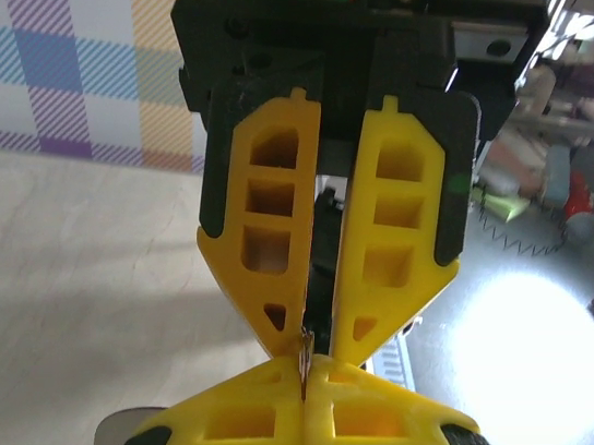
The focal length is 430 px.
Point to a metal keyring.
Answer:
(306, 357)

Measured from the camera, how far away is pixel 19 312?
0.441 m

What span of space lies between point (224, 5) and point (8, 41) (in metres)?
0.713

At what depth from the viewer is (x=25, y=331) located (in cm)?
42.7

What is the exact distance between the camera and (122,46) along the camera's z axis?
642 mm

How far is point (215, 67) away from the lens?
12.0 centimetres

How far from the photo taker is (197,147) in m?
0.747

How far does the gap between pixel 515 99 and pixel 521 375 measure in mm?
445

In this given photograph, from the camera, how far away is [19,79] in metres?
0.673

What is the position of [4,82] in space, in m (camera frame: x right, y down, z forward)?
(-0.465, -0.224, 0.677)

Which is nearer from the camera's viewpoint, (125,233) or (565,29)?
(125,233)

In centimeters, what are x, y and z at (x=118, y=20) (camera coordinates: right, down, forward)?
(-26.0, -29.6, 61.9)

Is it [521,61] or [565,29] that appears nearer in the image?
[521,61]

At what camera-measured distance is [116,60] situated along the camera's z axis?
2.149 feet

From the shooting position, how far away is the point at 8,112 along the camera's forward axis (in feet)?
2.323

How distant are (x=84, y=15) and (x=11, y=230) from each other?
1.070 feet

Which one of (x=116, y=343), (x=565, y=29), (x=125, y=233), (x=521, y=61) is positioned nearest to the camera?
(x=521, y=61)

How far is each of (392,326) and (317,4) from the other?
78 millimetres
